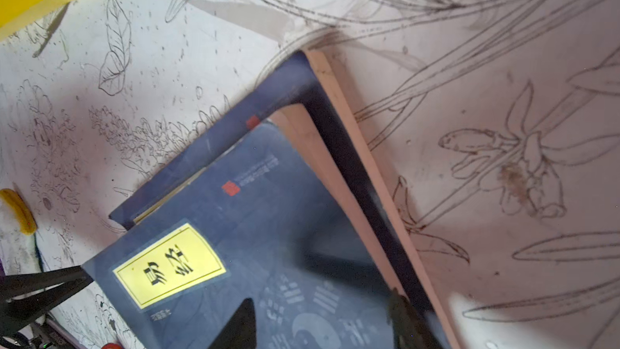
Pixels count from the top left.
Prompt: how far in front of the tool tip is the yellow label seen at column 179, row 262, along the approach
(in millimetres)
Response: 45

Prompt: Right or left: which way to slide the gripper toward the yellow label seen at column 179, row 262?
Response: left

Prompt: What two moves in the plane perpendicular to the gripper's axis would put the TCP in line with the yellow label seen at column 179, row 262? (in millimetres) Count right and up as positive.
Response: [-76, -23]

